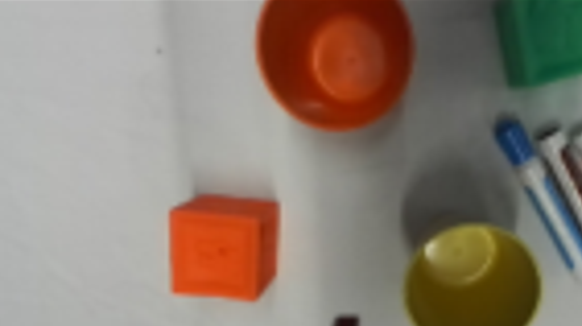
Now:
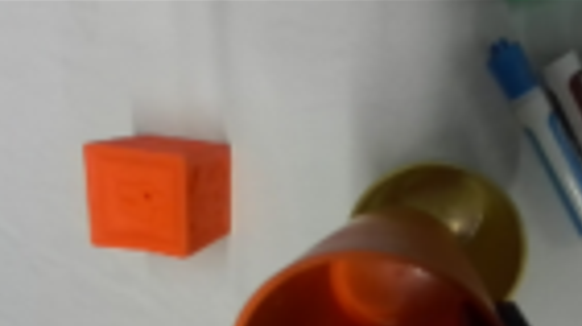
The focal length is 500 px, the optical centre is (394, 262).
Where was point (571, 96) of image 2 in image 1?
[561, 163]
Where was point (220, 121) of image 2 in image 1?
[270, 183]
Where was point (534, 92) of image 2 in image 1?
[533, 160]
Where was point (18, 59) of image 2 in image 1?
[89, 133]
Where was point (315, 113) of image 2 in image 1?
[353, 176]
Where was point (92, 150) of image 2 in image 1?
[176, 215]
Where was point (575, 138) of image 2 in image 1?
[564, 194]
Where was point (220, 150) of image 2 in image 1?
[271, 207]
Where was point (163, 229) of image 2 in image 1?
[235, 278]
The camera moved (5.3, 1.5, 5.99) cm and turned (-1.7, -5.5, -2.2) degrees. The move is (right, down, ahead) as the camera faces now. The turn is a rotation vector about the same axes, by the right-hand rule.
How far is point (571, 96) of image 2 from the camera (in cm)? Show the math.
In image 1: (561, 163)
Lens distortion: small
With the camera's turn undone = (561, 163) rotated by (1.7, 5.5, 2.2) degrees = (622, 151)
Parallax in y = 151 − 96 = 55 px
Pixels from centre = 151 − 262 = -111 px
Depth = (focal length × move down − pixels from centre × move ahead) ÷ parallax = (500 × 1.5 − (-111) × 5.99) ÷ 55 = (750 − (-664.89)) ÷ 55 = 1414.89 ÷ 55 = 25.7 cm
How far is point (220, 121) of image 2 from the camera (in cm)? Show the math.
In image 1: (270, 183)
Lens distortion: small
With the camera's turn undone = (270, 183) rotated by (1.7, 5.5, 2.2) degrees = (323, 166)
Parallax in x = 323 − 220 = 103 px
Pixels from centre = 323 − 394 = -71 px
Depth = (focal length × move right − pixels from centre × move ahead) ÷ parallax = (500 × 5.3 − (-71) × 5.99) ÷ 103 = (2650 − (-425.29)) ÷ 103 = 3075.29 ÷ 103 = 29.9 cm
